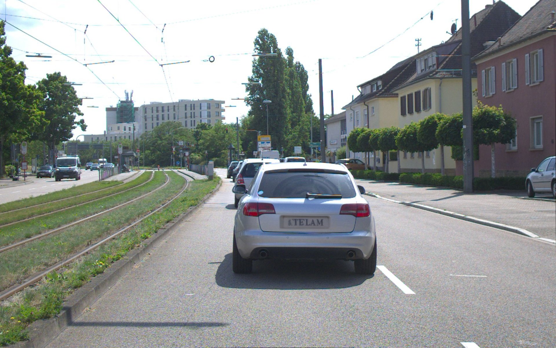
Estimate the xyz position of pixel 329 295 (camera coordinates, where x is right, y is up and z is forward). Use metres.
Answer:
(0.59, -1.38, 11.07)

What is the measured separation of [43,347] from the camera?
7.65 m

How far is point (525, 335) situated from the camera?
863 cm

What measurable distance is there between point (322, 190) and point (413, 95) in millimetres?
63085

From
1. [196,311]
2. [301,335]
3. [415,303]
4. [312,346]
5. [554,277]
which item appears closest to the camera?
[312,346]

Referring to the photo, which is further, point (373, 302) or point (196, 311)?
point (373, 302)

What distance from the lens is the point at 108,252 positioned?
15114mm

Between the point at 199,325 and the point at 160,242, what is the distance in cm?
773

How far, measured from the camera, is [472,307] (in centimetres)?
1027

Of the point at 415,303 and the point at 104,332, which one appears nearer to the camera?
the point at 104,332

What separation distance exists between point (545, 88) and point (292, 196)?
33.8m

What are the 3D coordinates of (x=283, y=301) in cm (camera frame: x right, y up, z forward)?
(8, -139, 1067)

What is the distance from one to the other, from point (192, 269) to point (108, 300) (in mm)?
2997

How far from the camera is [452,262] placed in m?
14.7

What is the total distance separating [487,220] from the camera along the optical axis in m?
24.1

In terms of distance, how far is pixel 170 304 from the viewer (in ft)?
33.9

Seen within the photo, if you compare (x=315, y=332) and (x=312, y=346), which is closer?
(x=312, y=346)

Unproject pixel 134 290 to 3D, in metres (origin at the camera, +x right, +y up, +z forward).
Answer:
(-1.61, -1.35, 11.28)

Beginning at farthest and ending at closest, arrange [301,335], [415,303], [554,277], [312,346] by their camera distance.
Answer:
[554,277], [415,303], [301,335], [312,346]

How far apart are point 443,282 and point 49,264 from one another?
17.9 ft

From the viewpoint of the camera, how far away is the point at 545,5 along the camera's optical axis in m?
51.4

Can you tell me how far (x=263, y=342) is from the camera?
8.16 m

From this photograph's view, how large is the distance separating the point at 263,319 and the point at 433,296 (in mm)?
2568
